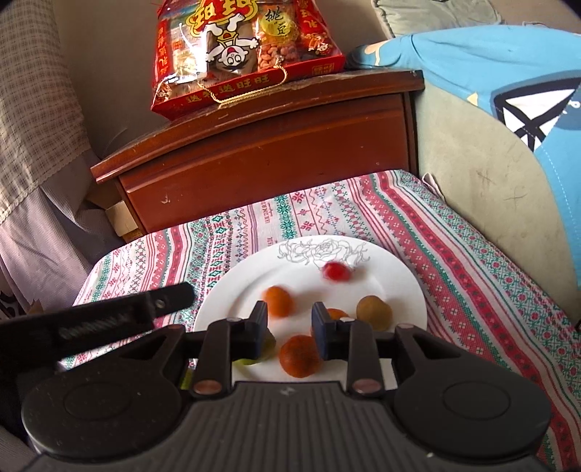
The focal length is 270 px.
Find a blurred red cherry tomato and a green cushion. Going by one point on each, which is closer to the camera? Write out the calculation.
Blurred red cherry tomato: pixel (335, 271), depth ≈ 25.6 cm
Green cushion: pixel (490, 189), depth ≈ 23.2 cm
Depths: 23.2 < 25.6
Closer to the camera: green cushion
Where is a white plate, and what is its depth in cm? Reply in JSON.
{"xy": [232, 301], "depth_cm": 26.3}
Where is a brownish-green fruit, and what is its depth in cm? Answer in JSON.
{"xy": [374, 312], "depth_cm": 19.1}
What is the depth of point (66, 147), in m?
0.435
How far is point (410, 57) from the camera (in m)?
0.287
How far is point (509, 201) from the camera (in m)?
0.203
